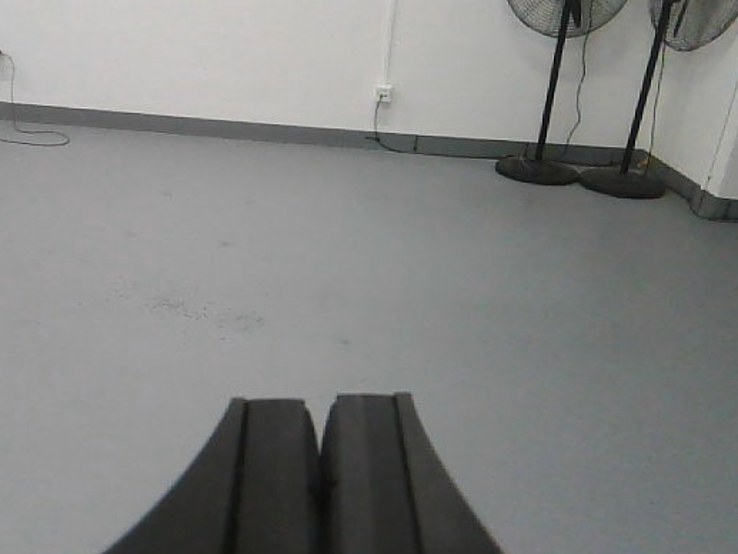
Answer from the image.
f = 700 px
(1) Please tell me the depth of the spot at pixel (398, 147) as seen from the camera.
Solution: 3.81m
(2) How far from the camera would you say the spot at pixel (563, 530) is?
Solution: 1.38m
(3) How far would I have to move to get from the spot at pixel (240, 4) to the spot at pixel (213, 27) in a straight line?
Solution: 0.18m
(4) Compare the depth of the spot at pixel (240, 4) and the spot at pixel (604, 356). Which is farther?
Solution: the spot at pixel (240, 4)
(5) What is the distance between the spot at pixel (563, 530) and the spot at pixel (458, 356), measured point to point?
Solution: 0.62m
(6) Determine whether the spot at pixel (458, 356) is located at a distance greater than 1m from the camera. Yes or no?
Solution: yes
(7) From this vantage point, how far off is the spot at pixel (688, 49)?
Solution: 3.34m
